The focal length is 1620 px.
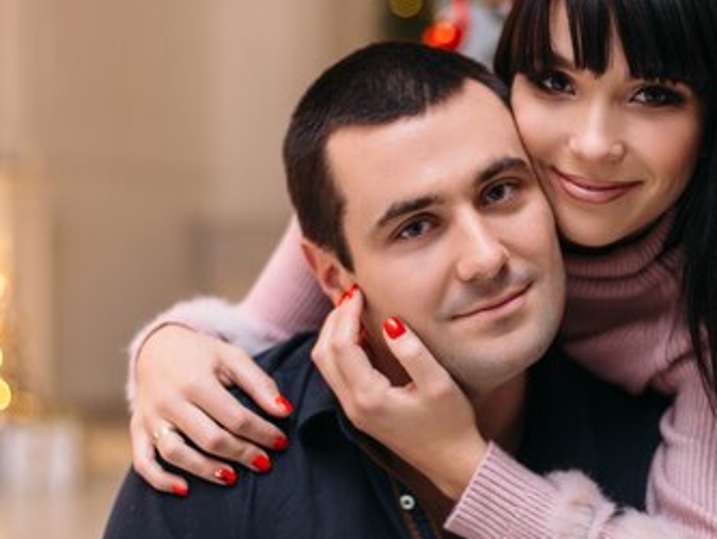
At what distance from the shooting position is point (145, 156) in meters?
7.91

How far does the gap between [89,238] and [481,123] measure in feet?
20.3

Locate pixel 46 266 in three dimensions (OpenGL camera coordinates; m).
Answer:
(-1.30, 0.01, -6.84)

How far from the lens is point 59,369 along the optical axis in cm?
738

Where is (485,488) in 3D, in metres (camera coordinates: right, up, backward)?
(0.12, -0.20, -1.49)

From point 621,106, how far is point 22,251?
5.34 metres

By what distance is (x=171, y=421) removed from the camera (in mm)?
1583

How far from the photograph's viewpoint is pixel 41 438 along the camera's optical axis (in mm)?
5492

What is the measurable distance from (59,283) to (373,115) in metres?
6.04

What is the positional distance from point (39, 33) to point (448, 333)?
6011 millimetres

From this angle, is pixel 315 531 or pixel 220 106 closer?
pixel 315 531

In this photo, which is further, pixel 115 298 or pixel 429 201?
pixel 115 298

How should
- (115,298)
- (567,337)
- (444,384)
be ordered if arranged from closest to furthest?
(444,384)
(567,337)
(115,298)

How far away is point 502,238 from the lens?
1.53 meters

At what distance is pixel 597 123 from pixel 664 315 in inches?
9.6

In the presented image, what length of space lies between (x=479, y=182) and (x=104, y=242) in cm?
627

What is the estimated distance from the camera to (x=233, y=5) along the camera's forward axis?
798 centimetres

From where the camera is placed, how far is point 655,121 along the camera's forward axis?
5.30 ft

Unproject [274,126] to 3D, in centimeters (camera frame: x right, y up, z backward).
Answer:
(-41, 69, -793)

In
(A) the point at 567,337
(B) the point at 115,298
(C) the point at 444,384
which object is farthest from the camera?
(B) the point at 115,298

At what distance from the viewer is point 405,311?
1.53 m

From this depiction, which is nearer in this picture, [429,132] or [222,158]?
[429,132]

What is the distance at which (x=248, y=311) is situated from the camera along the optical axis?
6.42ft
